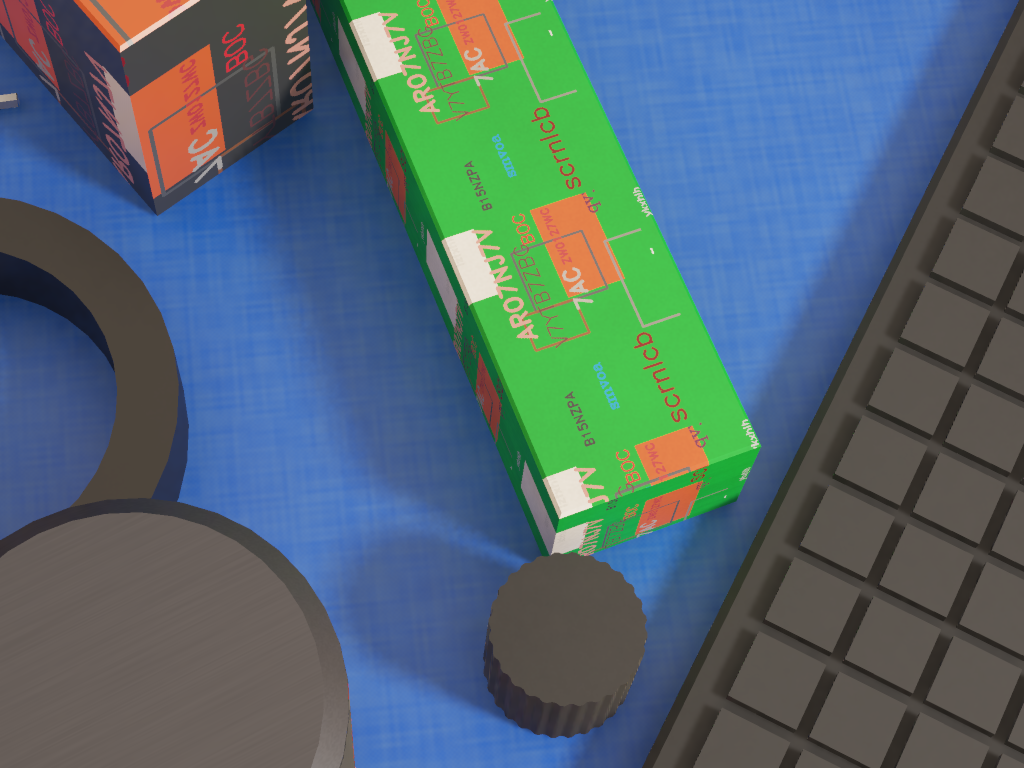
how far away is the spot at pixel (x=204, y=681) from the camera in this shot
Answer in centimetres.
33.9cm
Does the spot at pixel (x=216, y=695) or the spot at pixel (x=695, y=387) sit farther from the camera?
The spot at pixel (x=695, y=387)
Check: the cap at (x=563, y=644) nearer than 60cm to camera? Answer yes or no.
Yes
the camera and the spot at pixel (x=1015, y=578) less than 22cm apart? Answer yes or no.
No
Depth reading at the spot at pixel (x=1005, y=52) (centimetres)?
50.8cm
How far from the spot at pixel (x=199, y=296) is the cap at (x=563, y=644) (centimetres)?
12.7cm
